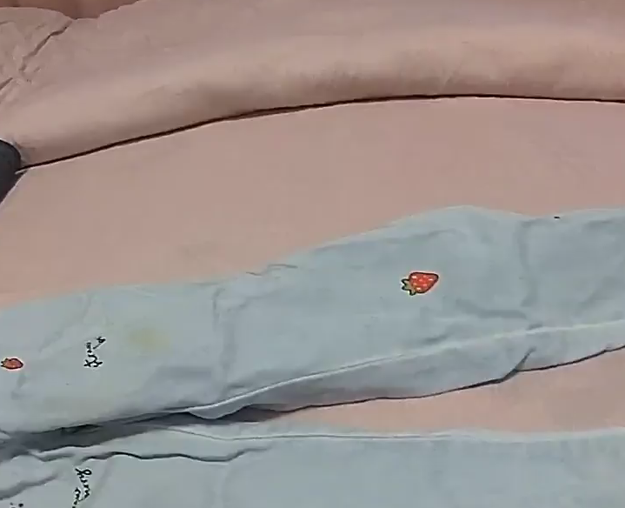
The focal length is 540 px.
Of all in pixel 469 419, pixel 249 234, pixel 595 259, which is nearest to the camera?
pixel 469 419

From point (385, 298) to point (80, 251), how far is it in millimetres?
319

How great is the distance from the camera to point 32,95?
2.694 ft

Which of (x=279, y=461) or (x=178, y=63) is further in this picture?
(x=178, y=63)

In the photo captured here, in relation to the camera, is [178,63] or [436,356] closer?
[436,356]

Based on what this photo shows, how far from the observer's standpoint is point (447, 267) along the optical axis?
314 millimetres

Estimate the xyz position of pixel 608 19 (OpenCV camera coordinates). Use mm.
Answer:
(408, -361, 635)

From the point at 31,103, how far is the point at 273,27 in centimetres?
38.6

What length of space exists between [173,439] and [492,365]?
0.589 ft

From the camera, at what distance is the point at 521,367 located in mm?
279

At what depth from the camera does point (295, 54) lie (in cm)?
65.0

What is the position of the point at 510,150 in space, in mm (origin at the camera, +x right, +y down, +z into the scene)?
(192, -109, 500)

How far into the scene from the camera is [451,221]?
0.34 meters

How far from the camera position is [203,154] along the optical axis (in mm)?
612

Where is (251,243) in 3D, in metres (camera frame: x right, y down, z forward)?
(-0.049, -0.009, 0.431)

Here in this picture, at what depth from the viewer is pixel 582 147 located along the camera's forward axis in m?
0.49

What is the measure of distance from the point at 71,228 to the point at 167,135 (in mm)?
218

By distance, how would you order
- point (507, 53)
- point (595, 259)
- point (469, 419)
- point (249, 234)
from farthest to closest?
point (507, 53)
point (249, 234)
point (595, 259)
point (469, 419)

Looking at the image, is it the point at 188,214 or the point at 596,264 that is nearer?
the point at 596,264

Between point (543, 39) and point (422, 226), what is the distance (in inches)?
16.17

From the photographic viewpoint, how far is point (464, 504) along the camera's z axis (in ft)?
0.71

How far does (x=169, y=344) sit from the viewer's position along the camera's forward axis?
286 millimetres

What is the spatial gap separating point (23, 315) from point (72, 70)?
28.34 inches
